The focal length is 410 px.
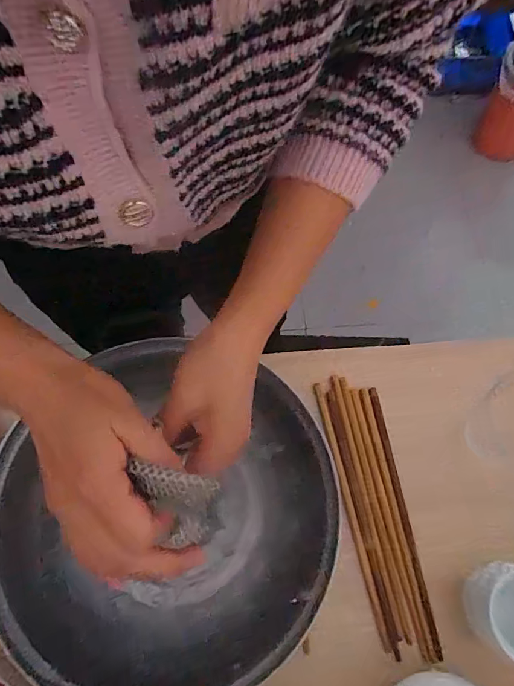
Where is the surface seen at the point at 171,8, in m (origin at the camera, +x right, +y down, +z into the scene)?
(-0.031, -0.118, 0.150)

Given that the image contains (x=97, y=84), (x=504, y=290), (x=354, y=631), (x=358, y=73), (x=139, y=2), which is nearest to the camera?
(x=139, y=2)

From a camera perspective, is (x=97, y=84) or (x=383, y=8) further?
(x=383, y=8)

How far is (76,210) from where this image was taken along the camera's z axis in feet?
0.661

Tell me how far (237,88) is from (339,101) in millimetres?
84

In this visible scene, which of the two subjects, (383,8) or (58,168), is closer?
(58,168)

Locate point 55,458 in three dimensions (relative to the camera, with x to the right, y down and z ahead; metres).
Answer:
(-0.102, 0.058, 0.203)

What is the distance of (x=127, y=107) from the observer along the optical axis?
0.189 meters

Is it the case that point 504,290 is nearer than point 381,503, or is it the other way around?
point 381,503

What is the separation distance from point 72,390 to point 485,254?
1.779 metres

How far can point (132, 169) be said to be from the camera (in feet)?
0.693

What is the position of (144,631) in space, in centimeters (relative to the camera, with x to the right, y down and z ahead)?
(-9.3, 24.0, 33.0)

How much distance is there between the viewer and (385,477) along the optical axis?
1.279ft

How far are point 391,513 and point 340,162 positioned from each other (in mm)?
303

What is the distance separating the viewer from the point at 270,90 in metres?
0.197

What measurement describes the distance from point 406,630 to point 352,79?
413 millimetres

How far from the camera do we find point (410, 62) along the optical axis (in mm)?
244

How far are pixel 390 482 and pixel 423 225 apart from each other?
1635 mm

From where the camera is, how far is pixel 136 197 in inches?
8.74

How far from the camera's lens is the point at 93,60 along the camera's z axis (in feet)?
0.559

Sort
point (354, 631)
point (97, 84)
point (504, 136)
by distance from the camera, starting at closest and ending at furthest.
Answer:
point (97, 84)
point (354, 631)
point (504, 136)

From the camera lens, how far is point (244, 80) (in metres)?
0.186

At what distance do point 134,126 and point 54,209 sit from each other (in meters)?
0.054
